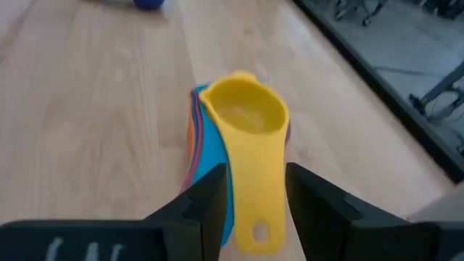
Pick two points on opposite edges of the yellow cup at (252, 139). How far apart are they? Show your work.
Real span ≈ 13.3 cm
Endpoints: (235, 72), (280, 247)
Span in pixels = sqrt((280 - 235)^2 + (247 - 72)^2) = 181 px
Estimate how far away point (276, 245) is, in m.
0.13
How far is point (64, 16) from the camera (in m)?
0.28
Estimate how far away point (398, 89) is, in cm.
232.8
